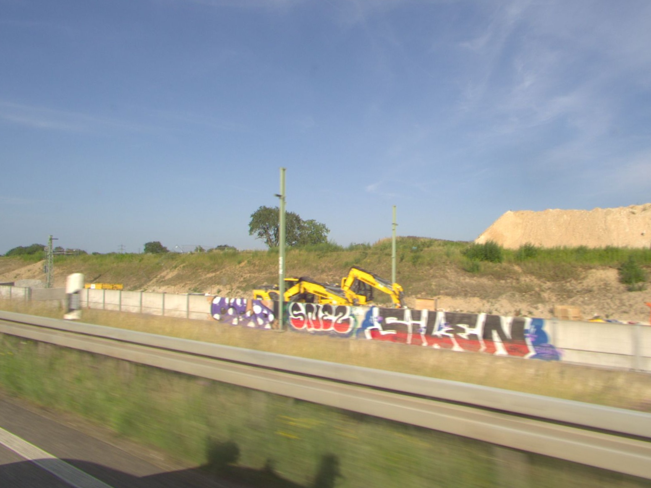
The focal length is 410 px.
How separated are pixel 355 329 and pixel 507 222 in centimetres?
4860

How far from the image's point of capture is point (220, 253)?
7462cm

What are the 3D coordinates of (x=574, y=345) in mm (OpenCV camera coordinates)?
(8839, 3442, 13992)

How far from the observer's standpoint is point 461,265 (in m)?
44.5

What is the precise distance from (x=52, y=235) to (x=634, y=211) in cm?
8458

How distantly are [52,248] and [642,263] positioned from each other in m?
78.3

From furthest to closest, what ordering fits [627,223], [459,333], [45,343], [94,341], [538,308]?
[627,223] > [538,308] > [459,333] > [45,343] > [94,341]

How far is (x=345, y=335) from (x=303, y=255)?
37422 millimetres

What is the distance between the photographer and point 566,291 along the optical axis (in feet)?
124

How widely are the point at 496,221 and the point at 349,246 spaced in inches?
985

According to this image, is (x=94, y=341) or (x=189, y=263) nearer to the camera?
(x=94, y=341)

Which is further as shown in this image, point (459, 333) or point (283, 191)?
point (283, 191)

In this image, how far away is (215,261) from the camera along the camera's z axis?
64801 millimetres

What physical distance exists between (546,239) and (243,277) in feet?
137

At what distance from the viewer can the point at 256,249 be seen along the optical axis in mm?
72159

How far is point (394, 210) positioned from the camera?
32.8 m

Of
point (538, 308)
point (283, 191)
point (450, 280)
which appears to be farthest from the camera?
point (450, 280)

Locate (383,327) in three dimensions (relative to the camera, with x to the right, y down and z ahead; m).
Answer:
(2.66, 3.65, 18.44)

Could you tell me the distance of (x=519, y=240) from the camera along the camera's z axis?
5583 centimetres

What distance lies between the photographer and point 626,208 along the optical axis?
55.5 meters

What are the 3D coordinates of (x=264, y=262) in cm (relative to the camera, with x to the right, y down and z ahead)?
(-864, 257, 5954)

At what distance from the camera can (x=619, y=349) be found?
522 inches

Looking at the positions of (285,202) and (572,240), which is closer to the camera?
(285,202)
